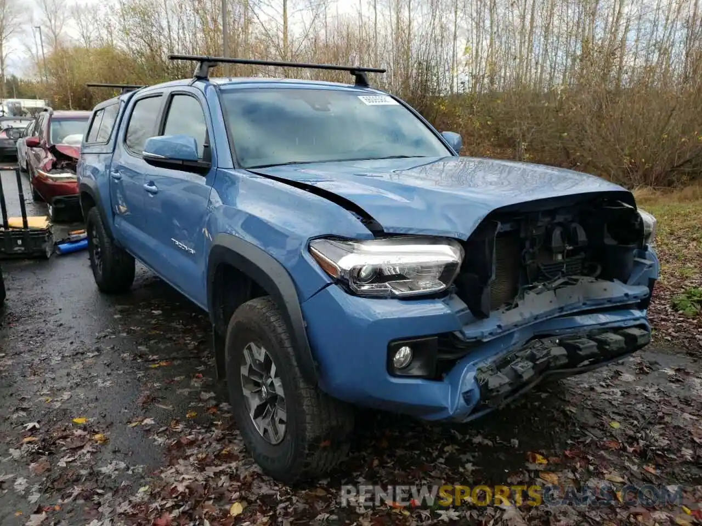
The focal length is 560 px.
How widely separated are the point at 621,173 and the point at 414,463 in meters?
10.4

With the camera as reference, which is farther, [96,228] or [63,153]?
[63,153]

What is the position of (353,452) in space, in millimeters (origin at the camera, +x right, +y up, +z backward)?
(13, -981, -2914)

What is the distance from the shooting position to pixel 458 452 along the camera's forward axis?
116 inches

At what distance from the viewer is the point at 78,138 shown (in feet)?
32.2

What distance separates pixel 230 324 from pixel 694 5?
39.6 ft

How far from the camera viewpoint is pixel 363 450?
2943mm

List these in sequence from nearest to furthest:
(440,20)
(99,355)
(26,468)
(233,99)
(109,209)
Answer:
(26,468), (233,99), (99,355), (109,209), (440,20)

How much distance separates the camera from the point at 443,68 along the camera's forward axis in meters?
15.4

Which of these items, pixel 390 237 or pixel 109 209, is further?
pixel 109 209

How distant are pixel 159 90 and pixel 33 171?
730 centimetres

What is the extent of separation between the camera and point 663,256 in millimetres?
6523

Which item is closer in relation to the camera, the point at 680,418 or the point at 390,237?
the point at 390,237

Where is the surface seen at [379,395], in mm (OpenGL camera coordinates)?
(113, -523, -2221)

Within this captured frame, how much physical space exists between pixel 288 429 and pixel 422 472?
751 mm

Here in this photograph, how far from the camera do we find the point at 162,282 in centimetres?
602

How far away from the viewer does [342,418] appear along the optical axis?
2.45 m

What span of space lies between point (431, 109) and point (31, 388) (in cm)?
1390

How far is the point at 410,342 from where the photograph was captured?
216 cm

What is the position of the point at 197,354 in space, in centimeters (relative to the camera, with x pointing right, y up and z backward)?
(-115, -68, -423)

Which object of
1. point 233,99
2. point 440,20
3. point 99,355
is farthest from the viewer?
point 440,20

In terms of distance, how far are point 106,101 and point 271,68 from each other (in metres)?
11.9

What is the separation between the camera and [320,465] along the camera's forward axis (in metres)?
2.50
